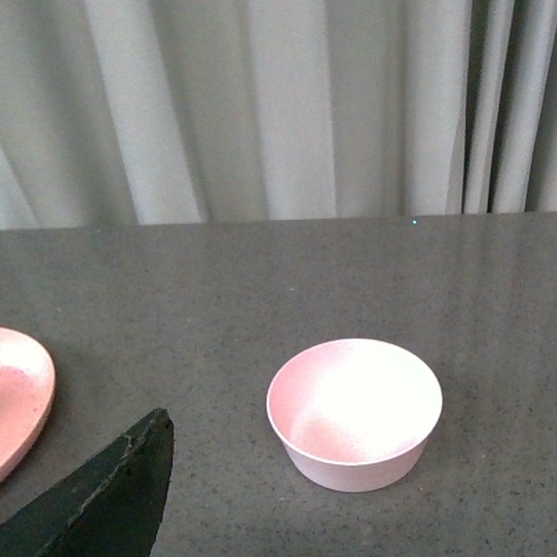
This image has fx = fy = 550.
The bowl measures 121 mm across.
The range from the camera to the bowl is 438 mm.
